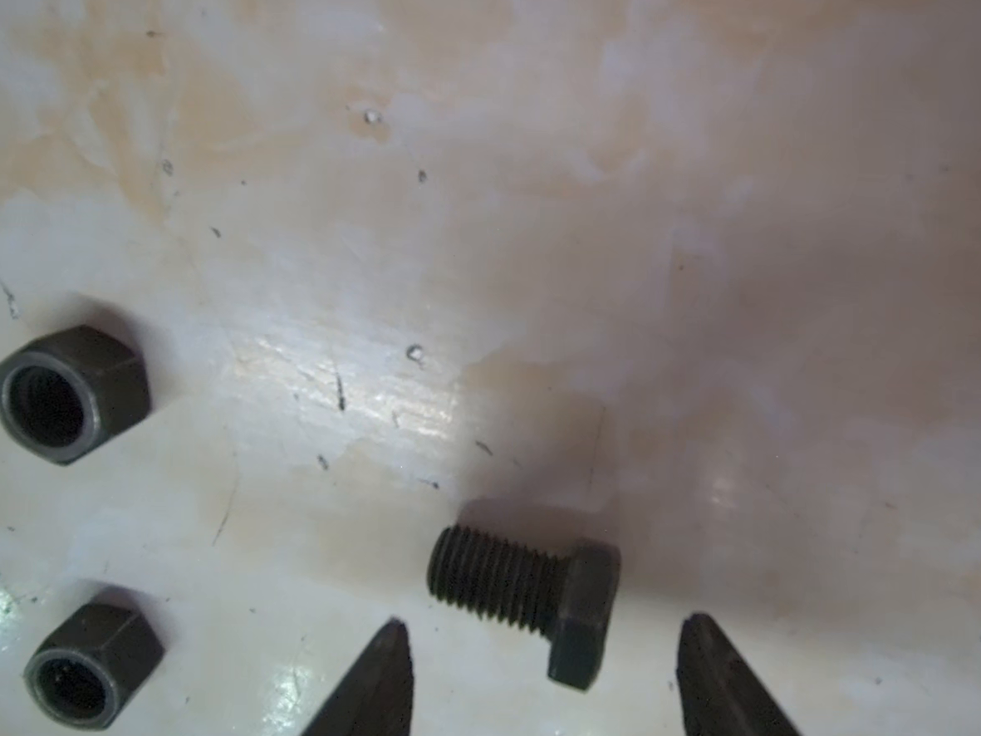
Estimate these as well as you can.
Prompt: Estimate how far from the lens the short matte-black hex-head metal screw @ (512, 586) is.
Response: Approximately 9.7 centimeters.

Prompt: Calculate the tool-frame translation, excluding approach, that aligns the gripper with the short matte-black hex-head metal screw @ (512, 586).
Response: 0.5 centimeters left and 0.7 centimeters up, roughly.

